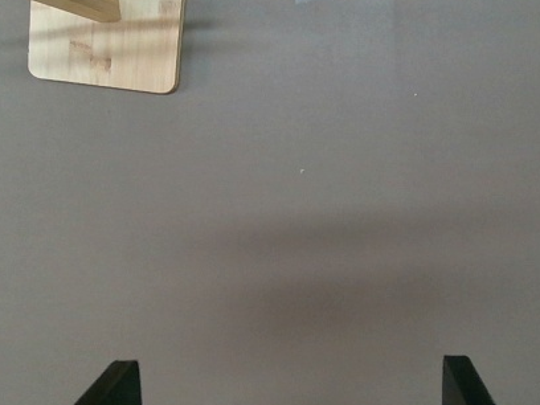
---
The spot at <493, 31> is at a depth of 505 mm.
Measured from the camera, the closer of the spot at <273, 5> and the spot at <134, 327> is the spot at <273, 5>.
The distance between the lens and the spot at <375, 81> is 533 mm.
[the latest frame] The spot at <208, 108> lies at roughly 564 mm from the camera.
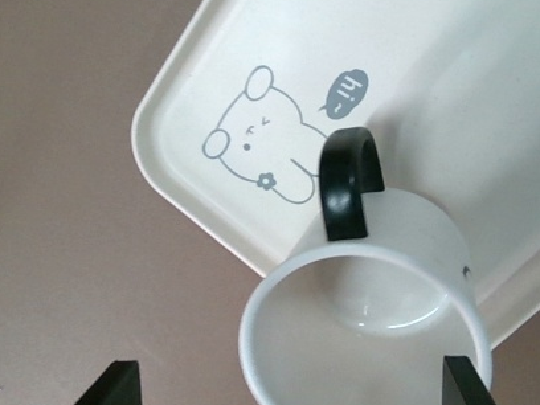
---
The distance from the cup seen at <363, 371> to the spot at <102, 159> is 186 mm.
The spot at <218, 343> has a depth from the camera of 322 mm.
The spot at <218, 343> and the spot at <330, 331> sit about 92 mm from each other.
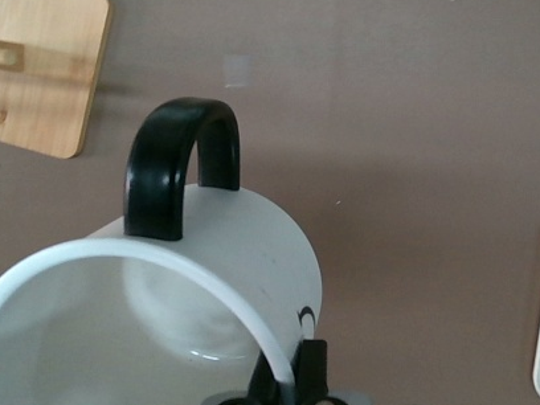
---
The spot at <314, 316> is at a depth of 171 mm.
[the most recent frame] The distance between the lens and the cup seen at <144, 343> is 209 mm.
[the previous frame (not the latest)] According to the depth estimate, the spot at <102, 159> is 306 mm from the camera.
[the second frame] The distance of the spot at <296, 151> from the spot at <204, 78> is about 60 mm.
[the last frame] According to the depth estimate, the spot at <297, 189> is 510 mm from the camera.
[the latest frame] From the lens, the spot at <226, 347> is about 225 mm away.
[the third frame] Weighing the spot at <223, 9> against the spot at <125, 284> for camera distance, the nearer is the spot at <125, 284>.
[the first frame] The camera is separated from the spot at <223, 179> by 576 mm.
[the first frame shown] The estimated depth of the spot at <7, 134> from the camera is 602 mm.
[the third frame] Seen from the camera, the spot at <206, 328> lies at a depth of 222 mm.
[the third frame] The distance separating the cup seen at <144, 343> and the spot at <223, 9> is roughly 359 mm.
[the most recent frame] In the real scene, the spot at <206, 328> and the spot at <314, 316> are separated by 66 mm, point to point.
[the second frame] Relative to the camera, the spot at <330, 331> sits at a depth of 256 mm.
